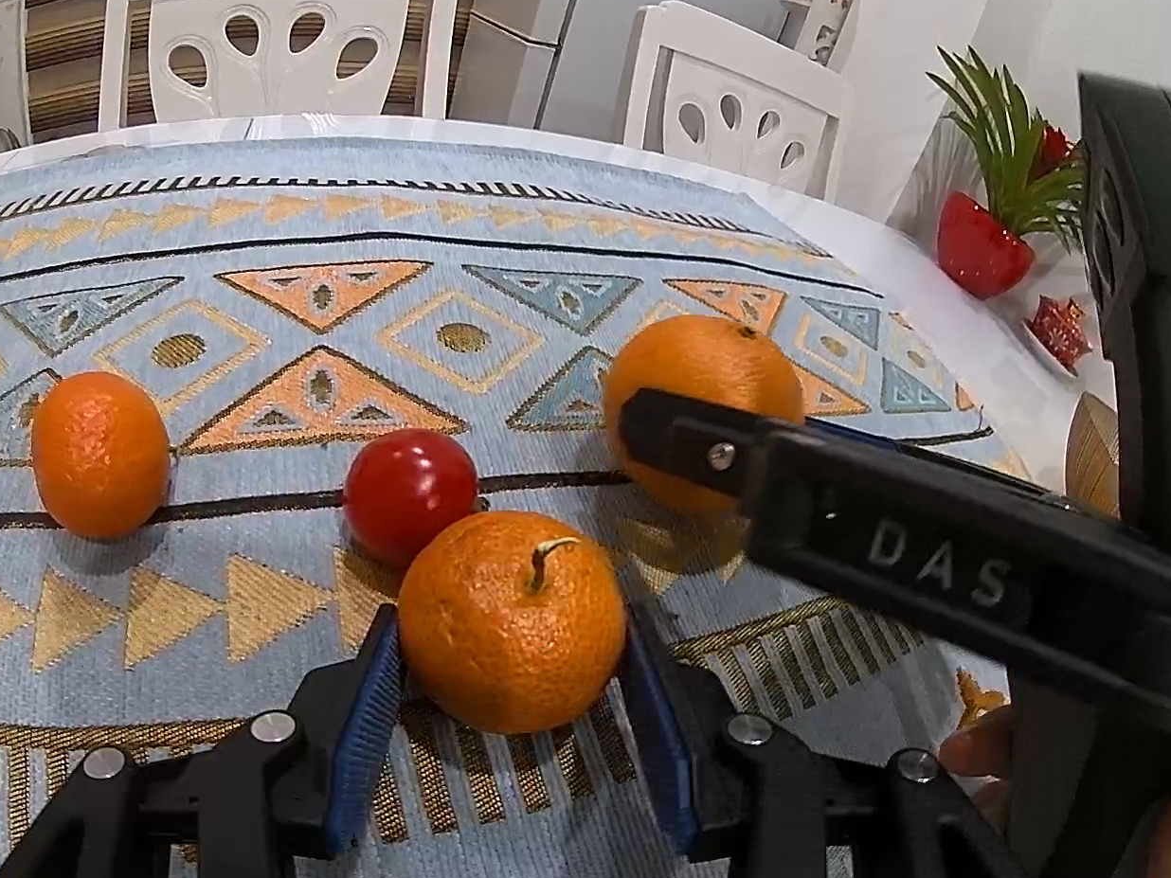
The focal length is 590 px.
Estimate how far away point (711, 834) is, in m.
0.062
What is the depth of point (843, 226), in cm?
53.3
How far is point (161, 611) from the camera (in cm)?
11.8
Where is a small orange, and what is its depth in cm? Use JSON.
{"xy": [510, 609], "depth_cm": 10.0}
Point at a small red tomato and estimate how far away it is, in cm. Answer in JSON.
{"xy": [410, 485], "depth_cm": 12.7}
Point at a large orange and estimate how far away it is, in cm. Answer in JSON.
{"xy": [721, 361], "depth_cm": 13.6}
